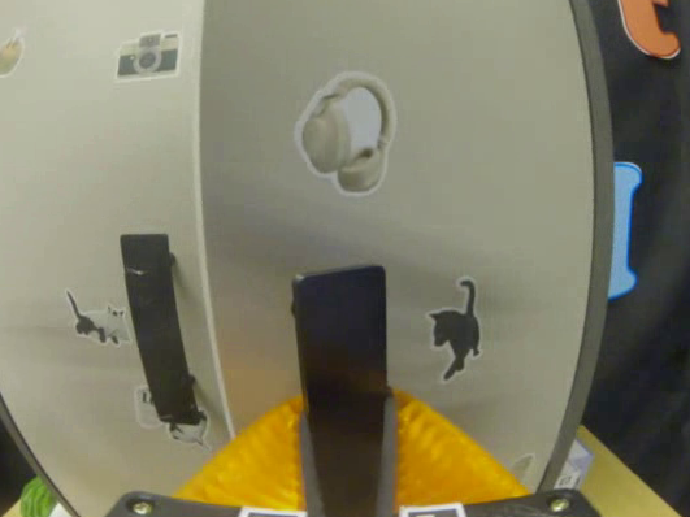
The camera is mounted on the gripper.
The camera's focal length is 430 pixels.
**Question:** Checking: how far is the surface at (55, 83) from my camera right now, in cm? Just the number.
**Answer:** 22.6

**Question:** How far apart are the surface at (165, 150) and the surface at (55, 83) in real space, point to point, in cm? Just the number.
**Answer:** 11.8

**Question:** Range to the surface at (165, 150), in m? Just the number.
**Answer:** 0.247

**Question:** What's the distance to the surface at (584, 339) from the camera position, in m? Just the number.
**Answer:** 0.278

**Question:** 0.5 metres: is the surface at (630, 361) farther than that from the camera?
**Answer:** yep

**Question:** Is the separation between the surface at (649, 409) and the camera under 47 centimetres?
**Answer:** nope

